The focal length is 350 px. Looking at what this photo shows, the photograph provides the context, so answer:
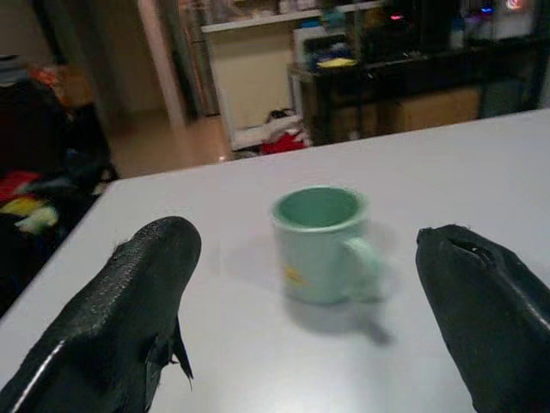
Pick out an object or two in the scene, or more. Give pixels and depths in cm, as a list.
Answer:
- pale green ceramic mug (320, 243): 27.9 cm

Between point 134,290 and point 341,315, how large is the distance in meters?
0.254

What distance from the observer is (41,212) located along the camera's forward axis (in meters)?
1.049

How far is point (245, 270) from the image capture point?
1.192 ft

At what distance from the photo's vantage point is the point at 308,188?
1.115 feet

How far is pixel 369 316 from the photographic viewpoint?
29.0cm

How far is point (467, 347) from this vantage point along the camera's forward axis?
0.251 ft

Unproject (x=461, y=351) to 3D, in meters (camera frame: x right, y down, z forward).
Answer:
(0.041, 0.033, 0.079)

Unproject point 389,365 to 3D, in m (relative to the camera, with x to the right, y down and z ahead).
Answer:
(0.078, 0.111, 0.248)

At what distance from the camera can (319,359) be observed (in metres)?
0.260

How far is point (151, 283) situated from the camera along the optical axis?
7.1 centimetres

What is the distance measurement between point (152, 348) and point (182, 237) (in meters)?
0.028

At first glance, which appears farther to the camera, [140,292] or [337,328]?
[337,328]

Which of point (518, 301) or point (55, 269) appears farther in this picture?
point (55, 269)

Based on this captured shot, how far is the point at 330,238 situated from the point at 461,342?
0.197 meters

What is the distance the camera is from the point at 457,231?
88 mm

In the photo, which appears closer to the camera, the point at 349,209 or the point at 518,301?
the point at 518,301
